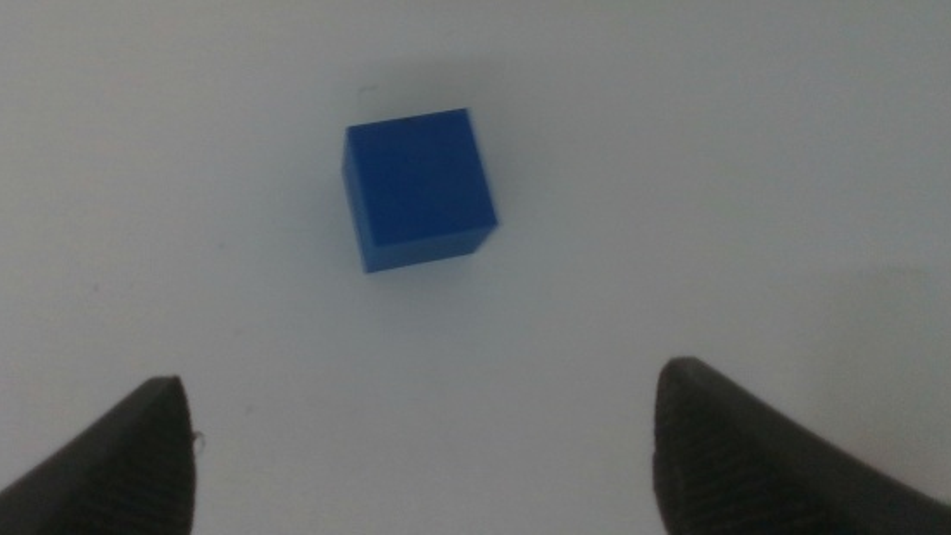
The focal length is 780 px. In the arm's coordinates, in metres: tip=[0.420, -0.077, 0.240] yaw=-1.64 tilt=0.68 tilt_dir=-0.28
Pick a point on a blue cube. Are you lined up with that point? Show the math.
Blue cube: pixel (420, 188)
Going straight down, the gripper lands at: (339, 452)
Gap right in the picture ≈ 0.028 m
Gap up in the picture ≈ 0.098 m
Picture right, in the arm's axes = (cos(yaw), sin(yaw)) = (cos(-1.64), sin(-1.64)) = (-0.069, -0.998)
Picture up, in the arm's axes = (-sin(yaw), cos(yaw)) = (0.998, -0.069)
Move = gap right × picture right + gap up × picture up = 0.028 × (-0.069, -0.998) + 0.098 × (0.998, -0.069) = (0.096, -0.035) m
Goal = tip + move = (0.420, -0.077) + (0.096, -0.035) = (0.516, -0.112) m
Distance to move = √(0.096² + (-0.035)²) = 0.102 m
Lined up (within 0.02 m)? 0.102 ≥ 0.02, so no
